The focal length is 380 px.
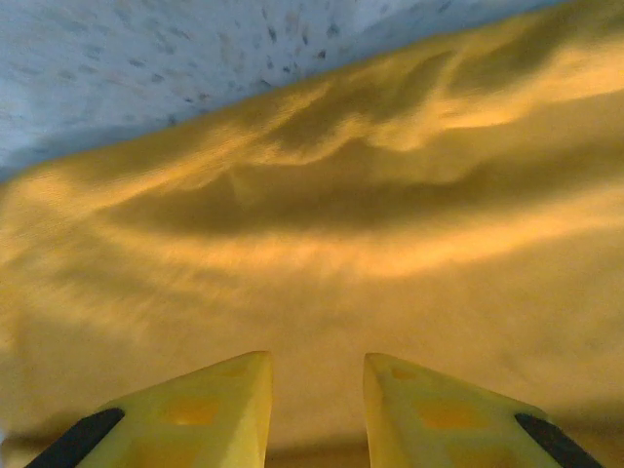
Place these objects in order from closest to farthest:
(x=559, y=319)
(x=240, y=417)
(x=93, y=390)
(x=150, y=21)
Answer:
(x=240, y=417) → (x=150, y=21) → (x=559, y=319) → (x=93, y=390)

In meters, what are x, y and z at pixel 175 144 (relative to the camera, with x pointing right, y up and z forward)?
(-0.040, 0.026, 0.112)

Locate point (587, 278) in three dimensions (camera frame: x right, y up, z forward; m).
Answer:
(0.087, -0.014, 0.119)

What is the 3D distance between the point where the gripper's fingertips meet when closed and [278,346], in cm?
4.5

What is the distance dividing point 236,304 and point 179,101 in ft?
0.221

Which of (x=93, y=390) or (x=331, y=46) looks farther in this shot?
(x=93, y=390)

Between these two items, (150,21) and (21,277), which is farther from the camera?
(21,277)

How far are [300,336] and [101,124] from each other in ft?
0.307

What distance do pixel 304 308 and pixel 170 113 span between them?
0.075 metres

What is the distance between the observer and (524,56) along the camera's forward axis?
9.9cm

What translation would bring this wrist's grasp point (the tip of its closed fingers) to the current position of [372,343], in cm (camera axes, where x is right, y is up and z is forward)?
(2.0, -0.4, 3.9)

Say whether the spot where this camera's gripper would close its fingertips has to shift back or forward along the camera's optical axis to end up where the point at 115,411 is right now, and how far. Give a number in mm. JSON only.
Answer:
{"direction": "back", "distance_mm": 30}

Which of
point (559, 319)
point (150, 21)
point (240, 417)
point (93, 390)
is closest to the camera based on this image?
point (240, 417)

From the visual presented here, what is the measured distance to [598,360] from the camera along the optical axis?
13.1 centimetres

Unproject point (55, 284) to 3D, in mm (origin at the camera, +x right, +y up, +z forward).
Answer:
(-90, -18, 131)

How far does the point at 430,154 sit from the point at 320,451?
120mm

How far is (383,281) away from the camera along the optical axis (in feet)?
0.408

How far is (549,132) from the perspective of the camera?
10.4 cm

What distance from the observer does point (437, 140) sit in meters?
0.108

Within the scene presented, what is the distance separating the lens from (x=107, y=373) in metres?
0.143

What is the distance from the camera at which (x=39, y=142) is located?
4.62 inches

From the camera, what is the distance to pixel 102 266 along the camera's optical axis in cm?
12.7

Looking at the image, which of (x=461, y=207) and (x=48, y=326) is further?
(x=48, y=326)

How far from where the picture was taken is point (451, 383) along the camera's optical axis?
73 millimetres

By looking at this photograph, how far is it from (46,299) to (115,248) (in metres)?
0.038

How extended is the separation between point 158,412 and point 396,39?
10.4 cm

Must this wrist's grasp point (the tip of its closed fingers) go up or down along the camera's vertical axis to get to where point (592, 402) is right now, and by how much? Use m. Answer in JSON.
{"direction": "down", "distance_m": 0.027}
